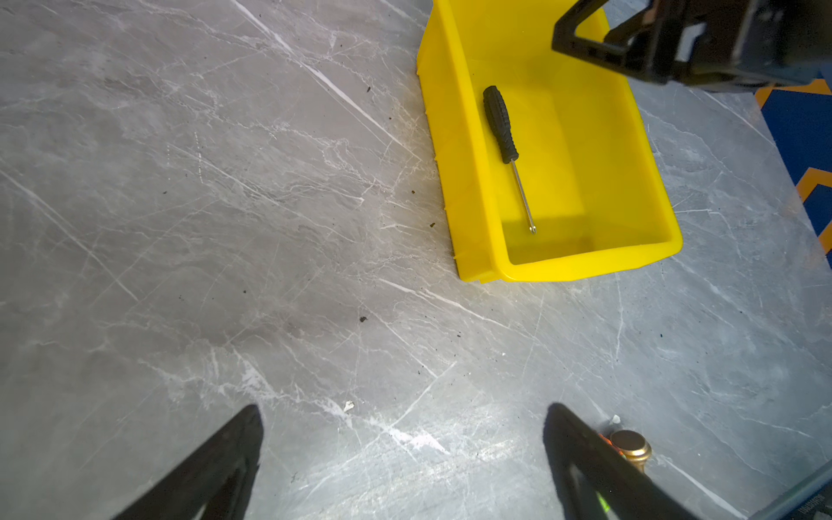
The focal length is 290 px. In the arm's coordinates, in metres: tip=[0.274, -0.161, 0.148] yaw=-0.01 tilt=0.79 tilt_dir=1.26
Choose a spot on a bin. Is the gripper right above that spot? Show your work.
Bin: pixel (602, 212)
Going straight down, the gripper lands at: (359, 376)
Offset right in the image ≈ 0.234 m
Offset up in the image ≈ 0.143 m
Image right, in the arm's axes = (cos(yaw), sin(yaw)) = (cos(-0.01), sin(-0.01)) = (1.000, -0.010)
Image up, in the arm's axes = (-sin(yaw), cos(yaw)) = (0.010, 1.000)
Move = offset right * image right + offset up * image up = 0.234 * (1.000, -0.010) + 0.143 * (0.010, 1.000) = (0.235, 0.141) m
New position = tip + move = (0.274, -0.161) + (0.235, 0.141) = (0.509, -0.020) m
Distance to move = sqrt(0.235^2 + 0.141^2) = 0.274 m
Lined up (within 0.02 m)? 0.274 >= 0.02, so no
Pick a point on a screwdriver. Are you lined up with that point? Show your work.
Screwdriver: pixel (492, 98)
Going straight down, the gripper lands at: (359, 376)
Offset right in the image ≈ 0.120 m
Offset up in the image ≈ 0.248 m
Image right, in the arm's axes = (cos(yaw), sin(yaw)) = (cos(-0.01), sin(-0.01)) = (1.000, -0.010)
Image up, in the arm's axes = (-sin(yaw), cos(yaw)) = (0.010, 1.000)
Move = offset right * image right + offset up * image up = 0.120 * (1.000, -0.010) + 0.248 * (0.010, 1.000) = (0.122, 0.247) m
New position = tip + move = (0.274, -0.161) + (0.122, 0.247) = (0.396, 0.086) m
Distance to move = sqrt(0.122^2 + 0.247^2) = 0.275 m
Lined up (within 0.02 m)? 0.275 >= 0.02, so no
